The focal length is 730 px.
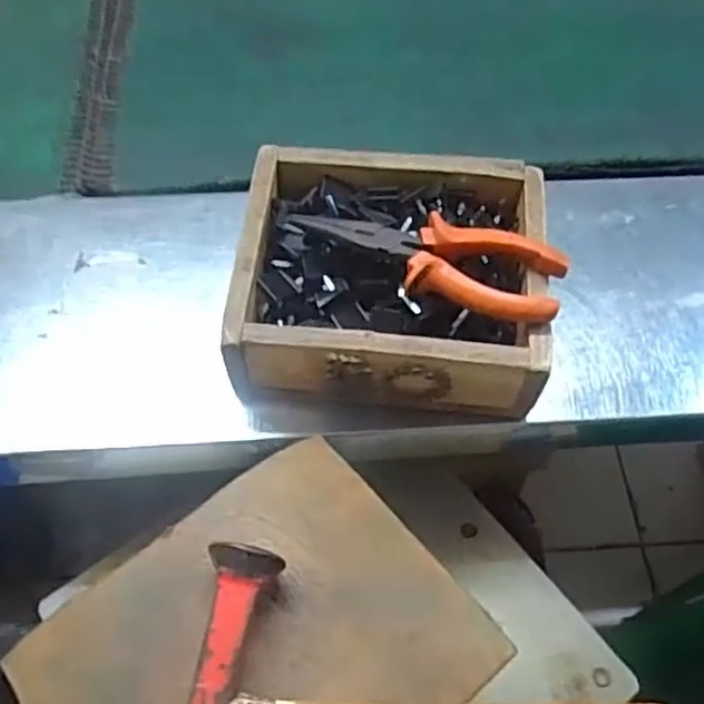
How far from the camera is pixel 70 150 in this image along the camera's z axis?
584mm

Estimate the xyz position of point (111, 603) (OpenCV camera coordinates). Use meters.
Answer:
(-0.111, 0.116, 0.336)

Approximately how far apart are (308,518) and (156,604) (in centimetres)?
8.2

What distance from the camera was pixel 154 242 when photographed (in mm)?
496

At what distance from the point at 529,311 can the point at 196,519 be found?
20.5cm

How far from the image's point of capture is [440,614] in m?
0.345

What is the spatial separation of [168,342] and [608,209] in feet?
1.054

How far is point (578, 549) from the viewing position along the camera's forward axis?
1.235 metres

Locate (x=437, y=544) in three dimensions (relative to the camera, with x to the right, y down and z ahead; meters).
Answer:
(0.061, 0.139, 0.525)

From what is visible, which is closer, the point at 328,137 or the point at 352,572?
the point at 352,572

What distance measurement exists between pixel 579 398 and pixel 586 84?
31.6cm

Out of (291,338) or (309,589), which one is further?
(291,338)

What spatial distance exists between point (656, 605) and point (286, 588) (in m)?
0.784

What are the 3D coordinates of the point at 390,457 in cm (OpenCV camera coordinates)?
(2.9, 7.9, 54.6)

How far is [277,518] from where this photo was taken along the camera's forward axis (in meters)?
0.366

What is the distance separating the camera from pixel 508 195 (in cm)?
45.8

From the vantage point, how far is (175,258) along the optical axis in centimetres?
48.9

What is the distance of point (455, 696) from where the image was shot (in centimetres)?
32.7

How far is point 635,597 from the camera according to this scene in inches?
47.14

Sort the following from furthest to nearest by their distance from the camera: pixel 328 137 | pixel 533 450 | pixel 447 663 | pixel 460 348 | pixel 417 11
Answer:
pixel 533 450
pixel 417 11
pixel 328 137
pixel 460 348
pixel 447 663

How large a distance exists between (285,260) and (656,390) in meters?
0.244

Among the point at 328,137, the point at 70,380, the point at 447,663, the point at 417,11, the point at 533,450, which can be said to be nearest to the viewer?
the point at 447,663

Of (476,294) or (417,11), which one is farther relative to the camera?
(417,11)
